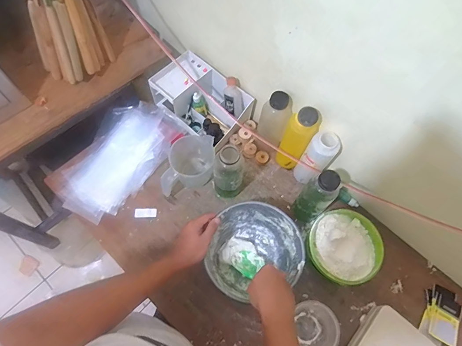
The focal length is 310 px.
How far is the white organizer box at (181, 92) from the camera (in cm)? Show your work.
Edge pixels: (161, 68), (238, 129)
Real size ≈ 25.5 cm
Size in the image = √((238 - 161)² + (129 - 68)²) = 98 px
Distance from the camera = focal length · real size / size in the image = 310 · 25.5 / 98 = 80.7 cm
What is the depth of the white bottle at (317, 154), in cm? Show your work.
Edge pixels: (335, 133), (298, 181)
Real size ≈ 13.9 cm
Size in the image = √((335 - 298)² + (181 - 133)²) = 61 px
Distance from the camera = focal length · real size / size in the image = 310 · 13.9 / 61 = 70.6 cm
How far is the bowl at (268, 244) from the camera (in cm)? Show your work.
Edge pixels: (247, 201), (247, 303)
Real size ≈ 21.7 cm
Size in the image = 303 - 201 = 102 px
Distance from the camera = focal length · real size / size in the image = 310 · 21.7 / 102 = 66.0 cm
